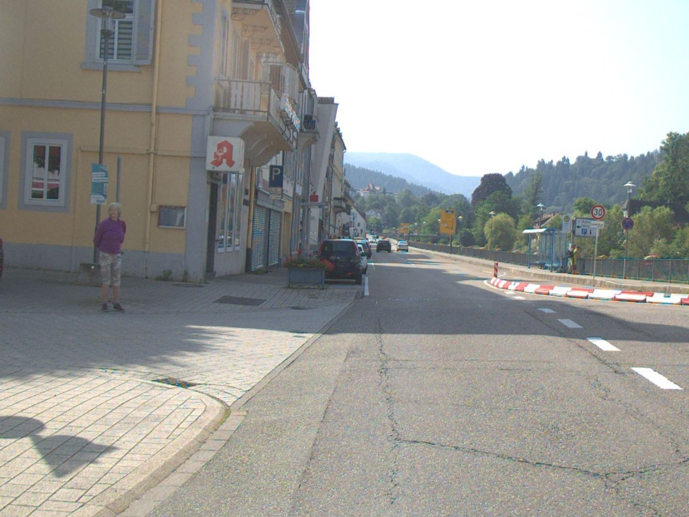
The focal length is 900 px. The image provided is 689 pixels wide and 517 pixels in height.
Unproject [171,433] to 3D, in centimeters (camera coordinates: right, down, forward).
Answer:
(-130, 125, 687)

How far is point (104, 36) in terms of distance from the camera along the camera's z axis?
65.7 feet

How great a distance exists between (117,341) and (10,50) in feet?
44.6

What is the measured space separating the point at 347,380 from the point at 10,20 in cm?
1730

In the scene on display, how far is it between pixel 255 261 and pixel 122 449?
85.0 ft

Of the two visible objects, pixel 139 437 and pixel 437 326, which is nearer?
pixel 139 437

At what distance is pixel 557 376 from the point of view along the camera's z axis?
31.7 ft

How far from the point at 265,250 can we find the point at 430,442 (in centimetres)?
3049

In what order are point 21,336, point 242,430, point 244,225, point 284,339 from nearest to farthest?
point 242,430 < point 21,336 < point 284,339 < point 244,225

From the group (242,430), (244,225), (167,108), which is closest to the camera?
(242,430)

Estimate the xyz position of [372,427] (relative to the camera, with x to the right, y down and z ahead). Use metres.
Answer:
(0.22, 1.27, 7.07)

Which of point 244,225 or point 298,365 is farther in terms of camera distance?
point 244,225

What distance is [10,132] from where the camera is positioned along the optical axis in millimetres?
22862

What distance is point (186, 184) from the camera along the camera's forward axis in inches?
881

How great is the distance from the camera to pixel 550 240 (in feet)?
190

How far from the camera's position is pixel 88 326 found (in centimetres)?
1330

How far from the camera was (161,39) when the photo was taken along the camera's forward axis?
22363mm

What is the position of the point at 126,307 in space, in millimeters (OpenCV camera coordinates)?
(-3842, 820, 16159)

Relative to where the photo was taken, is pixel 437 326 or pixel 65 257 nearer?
pixel 437 326

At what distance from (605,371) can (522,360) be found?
1142 millimetres

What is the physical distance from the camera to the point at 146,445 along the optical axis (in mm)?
6515

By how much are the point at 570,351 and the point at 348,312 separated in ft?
21.6

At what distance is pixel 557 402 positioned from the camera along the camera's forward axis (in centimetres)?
818
